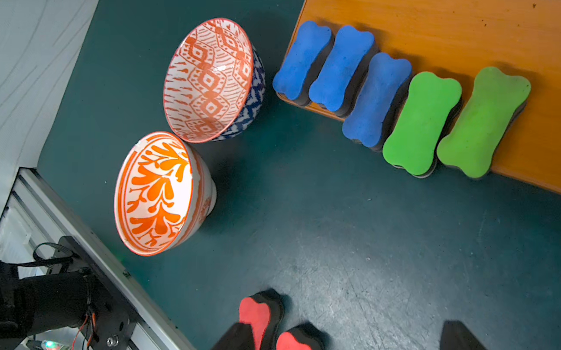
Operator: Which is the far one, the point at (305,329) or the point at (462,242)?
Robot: the point at (305,329)
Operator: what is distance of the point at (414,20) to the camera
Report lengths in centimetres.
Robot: 24.4 centimetres
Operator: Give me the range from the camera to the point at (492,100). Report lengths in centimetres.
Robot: 18.0 centimetres
